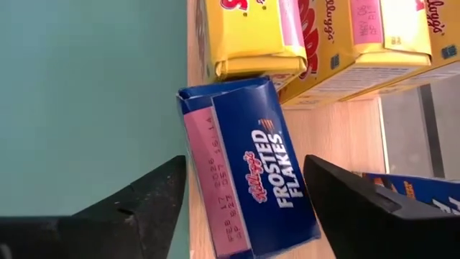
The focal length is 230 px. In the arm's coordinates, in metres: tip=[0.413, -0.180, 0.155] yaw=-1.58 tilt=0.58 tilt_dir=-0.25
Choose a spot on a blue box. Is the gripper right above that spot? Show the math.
Blue box: pixel (248, 173)
Where the gripper would land: (251, 167)
Error right in the image ≈ -0.007 m
Error up in the image ≈ -0.003 m
Image right, in the arm's axes = (cos(yaw), sin(yaw)) = (cos(-1.58), sin(-1.58)) = (-0.009, -1.000)
Image up, in the arm's axes = (-sin(yaw), cos(yaw)) = (1.000, -0.009)
Move = error right * image right + error up * image up = -0.007 * (-0.009, -1.000) + (-0.003) * (1.000, -0.009) = (-0.003, 0.007) m
Target = tip + move = (0.413, -0.180) + (-0.003, 0.007) = (0.410, -0.173) m
Distance to move = sqrt((-0.003)^2 + 0.007^2) = 0.008 m
Lined up (within 0.02 m)? 0.008 < 0.02, so yes
